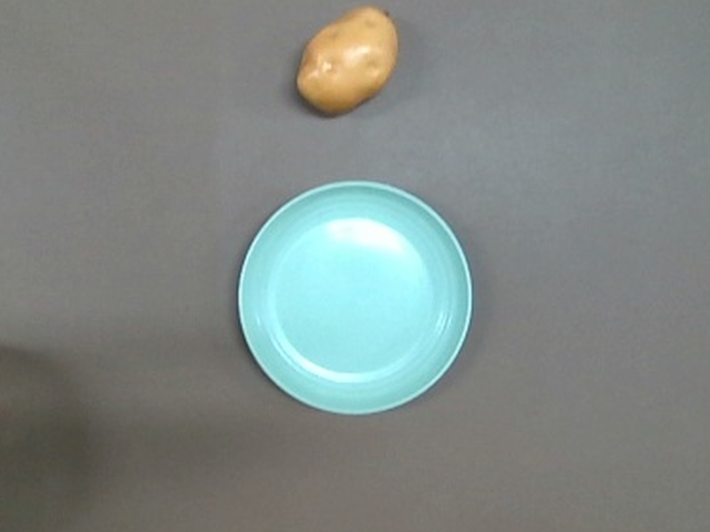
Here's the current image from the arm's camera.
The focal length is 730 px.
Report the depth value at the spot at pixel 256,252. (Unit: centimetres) 61.9 centimetres.
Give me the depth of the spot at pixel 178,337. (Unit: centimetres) 64.0 centimetres.
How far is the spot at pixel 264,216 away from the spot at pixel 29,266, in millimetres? 213 millimetres.
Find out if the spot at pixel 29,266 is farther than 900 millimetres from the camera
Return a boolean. False
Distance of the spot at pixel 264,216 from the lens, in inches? 25.1 inches.
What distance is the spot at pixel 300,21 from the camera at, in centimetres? 63.2 centimetres.
